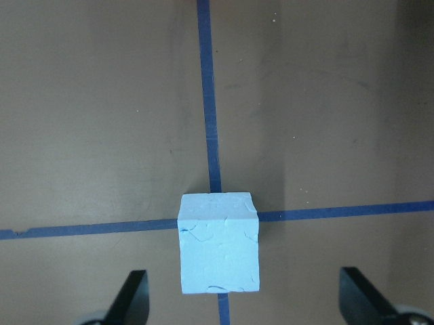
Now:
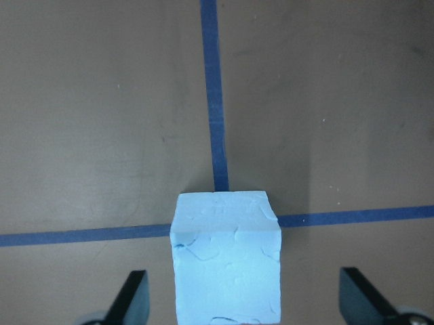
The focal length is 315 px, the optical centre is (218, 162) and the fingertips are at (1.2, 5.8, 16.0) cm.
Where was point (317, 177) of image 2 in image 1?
[290, 181]
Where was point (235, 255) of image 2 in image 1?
[225, 237]
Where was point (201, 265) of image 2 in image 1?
[199, 245]
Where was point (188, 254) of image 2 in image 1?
[191, 237]
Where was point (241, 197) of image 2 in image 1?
[231, 196]
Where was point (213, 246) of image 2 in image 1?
[209, 230]
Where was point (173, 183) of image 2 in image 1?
[178, 186]
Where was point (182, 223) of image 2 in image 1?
[186, 214]
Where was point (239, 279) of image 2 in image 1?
[228, 256]
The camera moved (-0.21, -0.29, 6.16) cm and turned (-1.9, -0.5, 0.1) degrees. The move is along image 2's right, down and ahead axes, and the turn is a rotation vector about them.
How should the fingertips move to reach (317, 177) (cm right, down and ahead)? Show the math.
Same point in image 1: (290, 181)
Lens distortion: small
Corrected for the turn = (290, 181) rotated by (1.9, 0.5, -0.1) degrees = (293, 170)
Shift in x = 293 - 317 = -24 px
Pixels from centre = 293 - 218 = 75 px
Depth = (focal length · move right - pixels from centre · move ahead) / shift = (315 · (-0.21) - 75 · 6.16) / (-24) = (-66.15 - 462) / (-24) = -528.15 / (-24) = 22.0 cm
Right of the camera = (x - centre x) · depth / focal length = (317 - 218) · 22.0 / 315 = 6.9 cm
Down from the camera = (y - centre y) · depth / focal length = (177 - 162) · 22.0 / 315 = 1.0 cm
From the fingertips = (right, down, depth) - fingertips = (6.9, 1.0, 22.0) - (1.2, 5.8, 16.0) = (5.7, -4.8, 6.0) cm
Would the fingertips close on that exact spot? no
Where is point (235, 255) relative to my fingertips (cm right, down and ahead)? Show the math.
Same point in image 1: (225, 237)
Lens distortion: small
Corrected for the turn = (225, 237) rotated by (1.9, 0.5, -0.1) degrees = (228, 226)
Shift in y = 226 - 255 = -29 px
Pixels from centre = 226 - 162 = 64 px
Depth = (focal length · move down - pixels from centre · move ahead) / shift = (315 · (-0.29) - 64 · 6.16) / (-29) = (-91.35 - 394.24) / (-29) = -485.59 / (-29) = 16.7 cm
Right of the camera = (x - centre x) · depth / focal length = (235 - 218) · 16.7 / 315 = 0.9 cm
Down from the camera = (y - centre y) · depth / focal length = (255 - 162) · 16.7 / 315 = 4.9 cm
From the fingertips = (right, down, depth) - fingertips = (0.9, 4.9, 16.7) - (1.2, 5.8, 16.0) = (-0.3, -0.9, 0.7) cm
Would the fingertips close on that exact spot? maybe
